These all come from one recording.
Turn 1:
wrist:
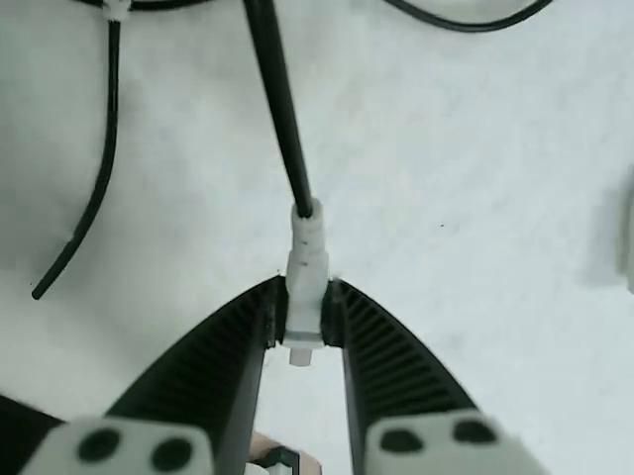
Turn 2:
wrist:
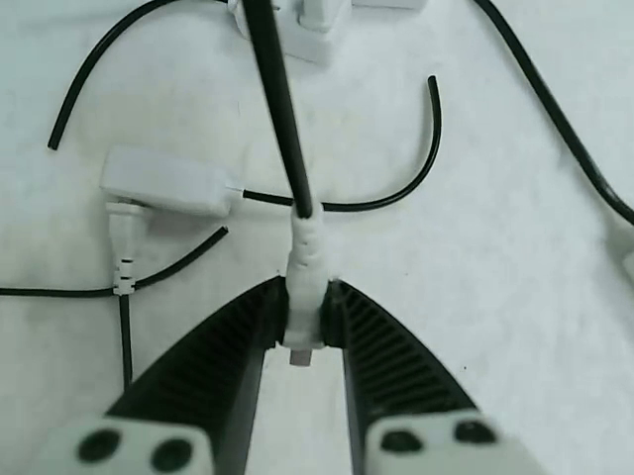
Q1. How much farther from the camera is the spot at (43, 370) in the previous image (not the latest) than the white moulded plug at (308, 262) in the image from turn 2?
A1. 105 mm

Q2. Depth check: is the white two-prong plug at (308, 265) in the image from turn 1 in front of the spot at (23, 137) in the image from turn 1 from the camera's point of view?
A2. yes

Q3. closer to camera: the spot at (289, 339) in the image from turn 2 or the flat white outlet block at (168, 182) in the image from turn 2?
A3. the spot at (289, 339) in the image from turn 2

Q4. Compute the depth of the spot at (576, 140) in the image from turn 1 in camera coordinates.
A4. about 170 mm

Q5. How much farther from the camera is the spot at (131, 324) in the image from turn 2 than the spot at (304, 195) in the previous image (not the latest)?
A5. 88 mm

